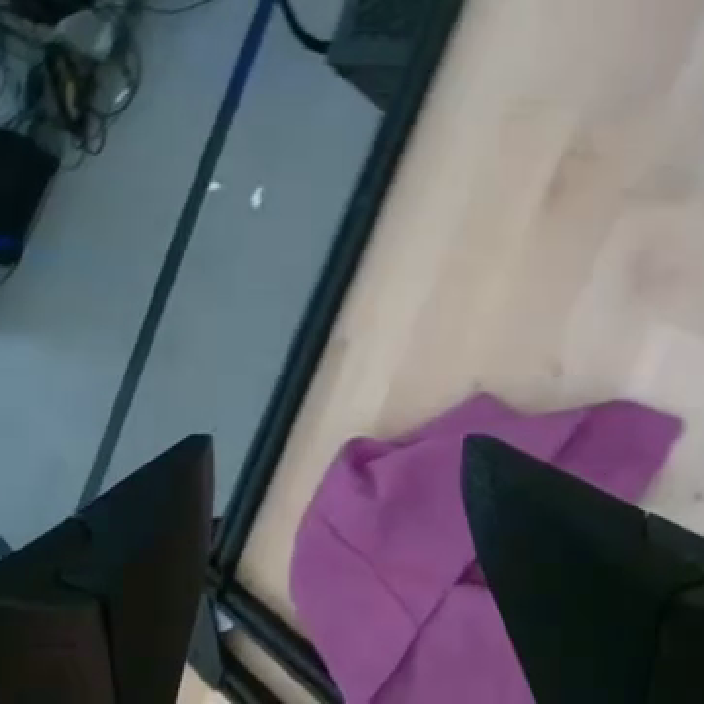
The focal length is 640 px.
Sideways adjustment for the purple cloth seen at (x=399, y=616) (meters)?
0.061m right
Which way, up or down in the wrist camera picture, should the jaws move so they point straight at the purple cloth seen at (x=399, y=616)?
Down
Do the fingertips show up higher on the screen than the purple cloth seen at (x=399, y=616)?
Yes
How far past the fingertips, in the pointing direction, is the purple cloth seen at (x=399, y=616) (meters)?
0.222m
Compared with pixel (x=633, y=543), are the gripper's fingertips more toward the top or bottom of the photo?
Top
